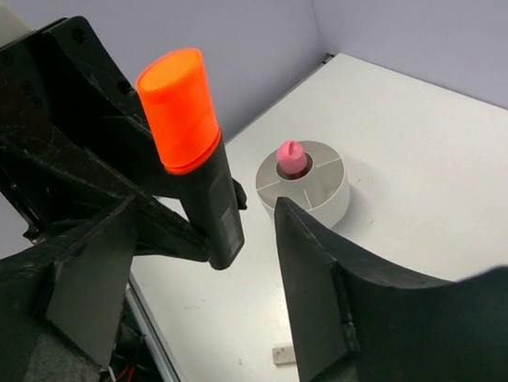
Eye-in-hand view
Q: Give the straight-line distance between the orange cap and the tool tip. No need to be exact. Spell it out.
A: Six centimetres
